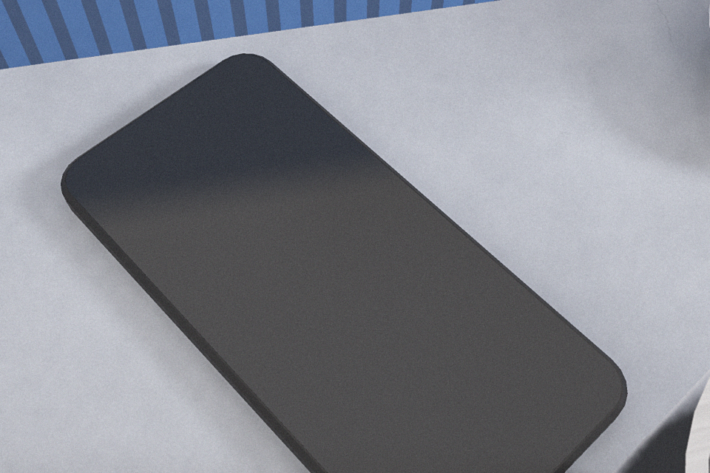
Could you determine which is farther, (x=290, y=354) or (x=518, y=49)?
(x=518, y=49)

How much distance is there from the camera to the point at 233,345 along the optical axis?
23.4cm

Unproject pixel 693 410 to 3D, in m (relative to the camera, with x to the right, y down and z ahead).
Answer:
(0.047, 0.024, 0.127)

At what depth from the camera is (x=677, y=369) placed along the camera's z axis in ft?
0.788

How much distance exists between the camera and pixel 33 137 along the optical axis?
27.6 centimetres

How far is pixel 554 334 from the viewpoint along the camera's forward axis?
236 millimetres

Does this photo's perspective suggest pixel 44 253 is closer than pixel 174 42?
Yes

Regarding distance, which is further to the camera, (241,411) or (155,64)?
(155,64)

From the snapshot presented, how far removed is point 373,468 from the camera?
218 millimetres

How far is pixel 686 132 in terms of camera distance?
10.98 inches

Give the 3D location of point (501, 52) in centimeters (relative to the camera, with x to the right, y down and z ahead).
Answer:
(4.8, -6.0, 29.4)

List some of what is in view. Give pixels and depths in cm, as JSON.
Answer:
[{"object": "phone", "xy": [337, 287], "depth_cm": 24.2}]

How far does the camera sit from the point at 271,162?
0.262m

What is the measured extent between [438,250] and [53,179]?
0.379 ft

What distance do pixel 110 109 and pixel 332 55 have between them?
72 mm

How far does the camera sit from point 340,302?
0.787ft

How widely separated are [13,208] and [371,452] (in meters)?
0.127
